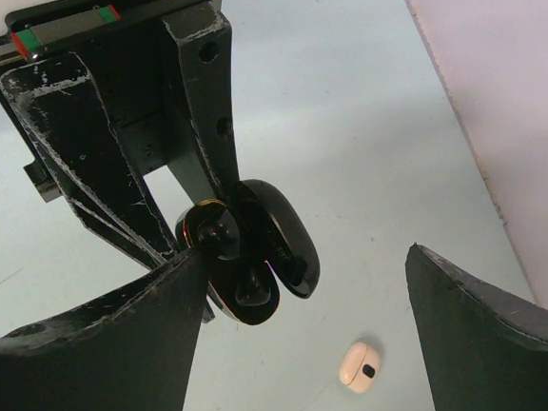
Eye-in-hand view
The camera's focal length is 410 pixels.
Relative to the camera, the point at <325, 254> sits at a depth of 51.6 centimetres.
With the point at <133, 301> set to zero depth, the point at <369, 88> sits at 51.2 centimetres.
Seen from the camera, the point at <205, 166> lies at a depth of 16.7 centimetres.
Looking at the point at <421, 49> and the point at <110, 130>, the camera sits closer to the point at <110, 130>.
